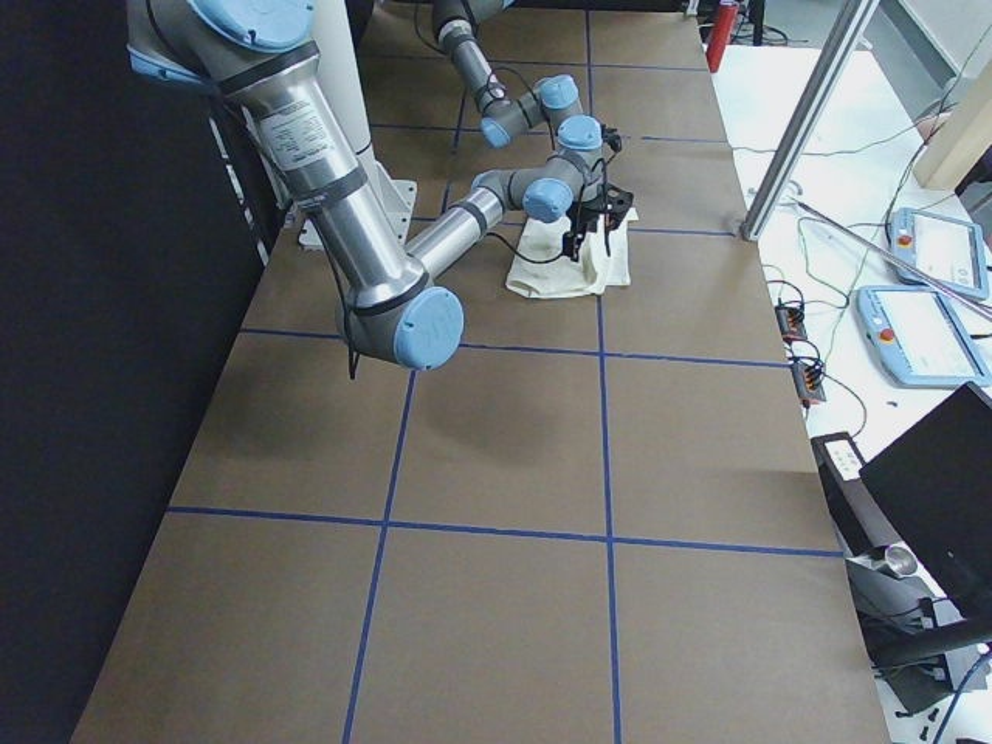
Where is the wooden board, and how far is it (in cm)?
(961, 138), 159.4 cm
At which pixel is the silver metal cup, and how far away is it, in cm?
(899, 558), 106.5 cm
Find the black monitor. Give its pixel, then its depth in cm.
(935, 481), 86.6 cm
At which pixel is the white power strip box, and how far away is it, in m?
(847, 461), 1.129 m
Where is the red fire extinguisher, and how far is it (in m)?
(724, 22), 1.964 m
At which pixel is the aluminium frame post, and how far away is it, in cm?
(802, 117), 116.6 cm
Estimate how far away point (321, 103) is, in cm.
63.2
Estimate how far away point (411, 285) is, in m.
0.741
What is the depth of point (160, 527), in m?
1.021
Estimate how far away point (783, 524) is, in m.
1.021
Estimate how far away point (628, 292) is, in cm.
134.2
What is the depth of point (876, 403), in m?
1.286
